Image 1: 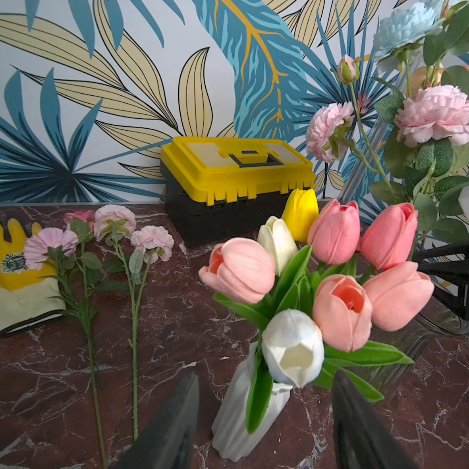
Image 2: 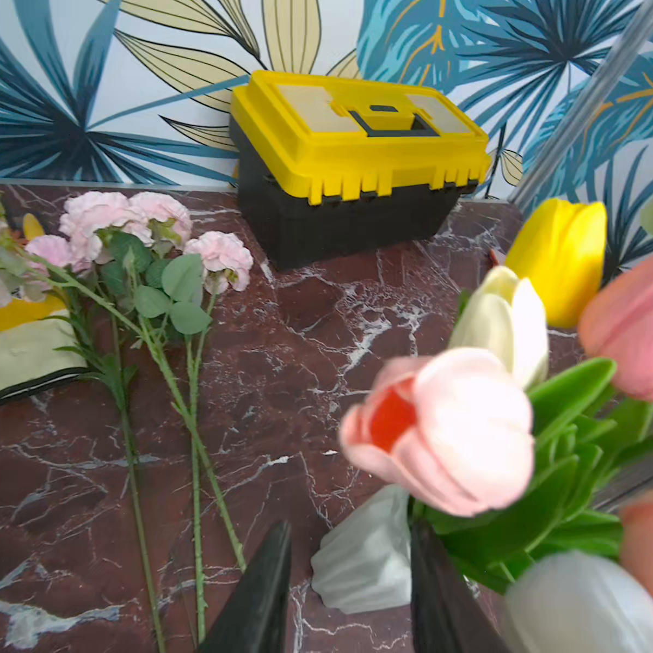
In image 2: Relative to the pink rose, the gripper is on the left.
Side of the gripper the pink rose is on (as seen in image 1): right
